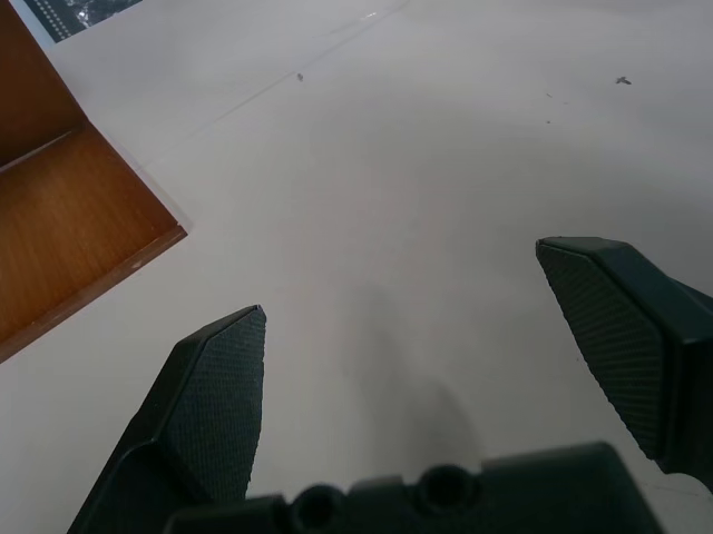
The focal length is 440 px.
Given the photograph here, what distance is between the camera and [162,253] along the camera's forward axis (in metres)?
0.228

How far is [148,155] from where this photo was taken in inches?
11.11

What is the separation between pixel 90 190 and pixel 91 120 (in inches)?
3.30

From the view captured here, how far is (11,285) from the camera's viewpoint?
0.225 metres

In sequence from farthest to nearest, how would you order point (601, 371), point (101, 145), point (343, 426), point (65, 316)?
1. point (101, 145)
2. point (65, 316)
3. point (343, 426)
4. point (601, 371)

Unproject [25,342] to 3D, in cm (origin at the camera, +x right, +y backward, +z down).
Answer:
(-15.6, -20.3, 3.4)

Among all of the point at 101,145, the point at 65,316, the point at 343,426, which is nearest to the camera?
the point at 343,426

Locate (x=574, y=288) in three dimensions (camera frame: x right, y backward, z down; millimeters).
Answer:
(43, -86, 4)

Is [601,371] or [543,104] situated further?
[543,104]

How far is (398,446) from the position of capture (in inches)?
5.73

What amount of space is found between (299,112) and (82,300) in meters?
0.168

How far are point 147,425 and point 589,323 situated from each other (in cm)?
7.7

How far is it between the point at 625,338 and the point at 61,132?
0.375 metres

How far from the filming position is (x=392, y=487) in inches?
2.31

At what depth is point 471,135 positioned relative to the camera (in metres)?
0.240

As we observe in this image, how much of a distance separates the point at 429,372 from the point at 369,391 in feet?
0.075

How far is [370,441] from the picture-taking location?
0.485ft

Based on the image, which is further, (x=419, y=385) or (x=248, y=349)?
(x=419, y=385)

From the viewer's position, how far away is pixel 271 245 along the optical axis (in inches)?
8.43

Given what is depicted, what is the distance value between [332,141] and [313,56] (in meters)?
0.111

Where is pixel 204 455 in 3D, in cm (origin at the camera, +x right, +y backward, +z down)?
(-2.4, -7.0, 3.0)

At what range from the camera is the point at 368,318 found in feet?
0.584
